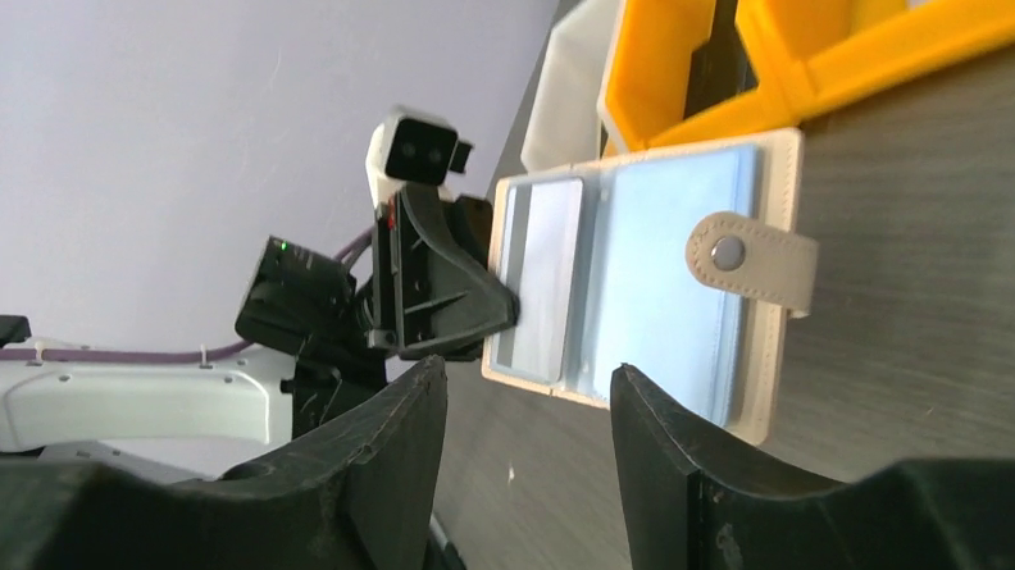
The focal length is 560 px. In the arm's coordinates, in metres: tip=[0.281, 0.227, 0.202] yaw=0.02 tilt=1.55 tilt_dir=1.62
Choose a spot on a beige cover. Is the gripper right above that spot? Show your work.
Beige cover: at (778, 144)
Going straight down, the gripper lands at: (891, 502)
Error right in the picture ≈ 0.062 m, ignoring height (the point only appears left of the landing spot because of the viewpoint)
Error up in the picture ≈ 0.073 m
Picture right, in the arm's axes = (cos(yaw), sin(yaw)) = (cos(0.02), sin(0.02)) = (1.000, 0.020)
Picture up, in the arm's axes = (-sin(yaw), cos(yaw)) = (-0.020, 1.000)
Move = error right · picture right + error up · picture up = 0.062 · (1.000, 0.020) + 0.073 · (-0.020, 1.000) = (0.061, 0.074) m
Goal = tip + move = (0.281, 0.227) + (0.061, 0.074) = (0.342, 0.301) m
Length of the move = √(0.061² + 0.074²) = 0.096 m
Lined up (within 0.02 m)? 0.096 ≥ 0.02, so no
